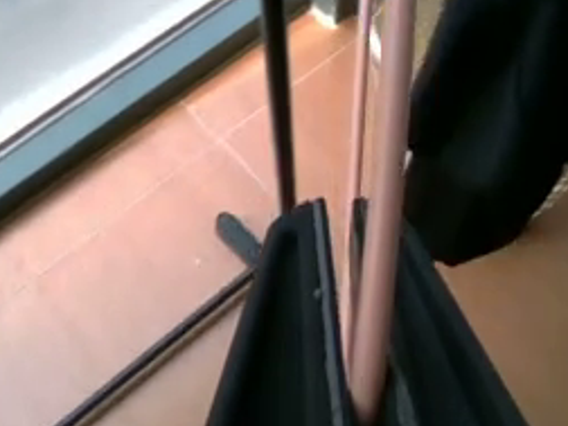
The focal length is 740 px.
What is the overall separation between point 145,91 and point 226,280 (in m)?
0.43

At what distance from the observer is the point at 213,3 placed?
152.2cm

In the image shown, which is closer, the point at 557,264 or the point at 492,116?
the point at 492,116

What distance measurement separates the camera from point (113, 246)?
4.316 ft

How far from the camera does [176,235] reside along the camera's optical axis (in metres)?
1.32

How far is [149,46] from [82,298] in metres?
0.53

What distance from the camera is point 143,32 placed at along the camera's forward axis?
1.46 m

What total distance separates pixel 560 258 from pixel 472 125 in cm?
64.9

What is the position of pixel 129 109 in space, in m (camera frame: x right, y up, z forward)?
(-0.298, 0.198, 1.426)

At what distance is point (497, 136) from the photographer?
68.4 cm

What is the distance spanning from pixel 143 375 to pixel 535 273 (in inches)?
26.80

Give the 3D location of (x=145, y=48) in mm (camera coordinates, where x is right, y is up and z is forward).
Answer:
(-276, 325, 1477)

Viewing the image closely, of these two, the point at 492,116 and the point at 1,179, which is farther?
the point at 1,179

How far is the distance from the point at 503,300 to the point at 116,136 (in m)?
0.79

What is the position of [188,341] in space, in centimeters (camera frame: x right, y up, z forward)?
(-16.1, -21.5, 121.4)

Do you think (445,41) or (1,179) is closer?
(445,41)

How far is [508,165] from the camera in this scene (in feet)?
2.27

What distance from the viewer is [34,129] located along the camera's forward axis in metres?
1.40

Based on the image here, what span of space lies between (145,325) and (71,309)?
0.449 ft

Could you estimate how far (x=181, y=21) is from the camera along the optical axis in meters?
1.50

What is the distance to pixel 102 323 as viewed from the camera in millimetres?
1240
